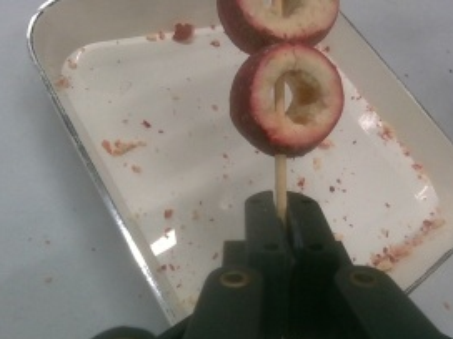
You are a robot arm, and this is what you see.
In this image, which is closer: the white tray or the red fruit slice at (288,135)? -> the red fruit slice
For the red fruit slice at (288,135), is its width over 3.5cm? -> nope
